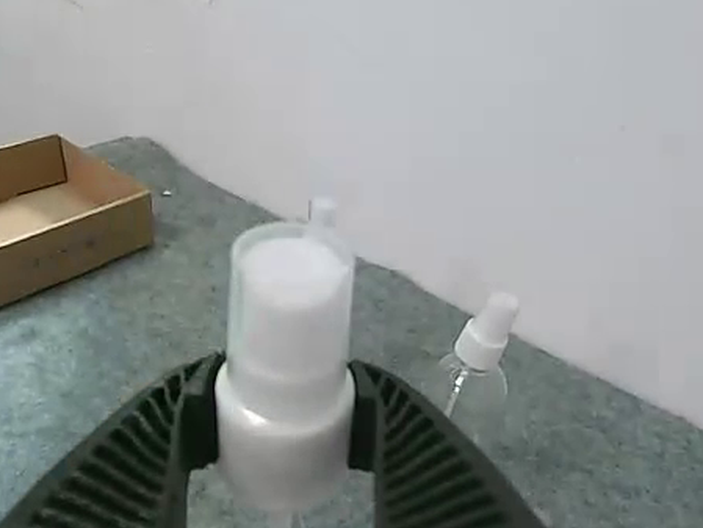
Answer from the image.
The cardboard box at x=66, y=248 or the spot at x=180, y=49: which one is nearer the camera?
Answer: From the camera's viewpoint, the closer of the cardboard box at x=66, y=248 and the spot at x=180, y=49 is the cardboard box at x=66, y=248.
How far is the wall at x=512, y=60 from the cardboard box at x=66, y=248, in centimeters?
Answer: The wall at x=512, y=60 and the cardboard box at x=66, y=248 sit about 33.6 cm from each other.
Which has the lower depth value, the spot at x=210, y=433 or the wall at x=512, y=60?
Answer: Between the spot at x=210, y=433 and the wall at x=512, y=60, the one closer to the camera is the spot at x=210, y=433.
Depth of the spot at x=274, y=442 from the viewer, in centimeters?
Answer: In this image, the depth of the spot at x=274, y=442 is roughly 11.0 cm.
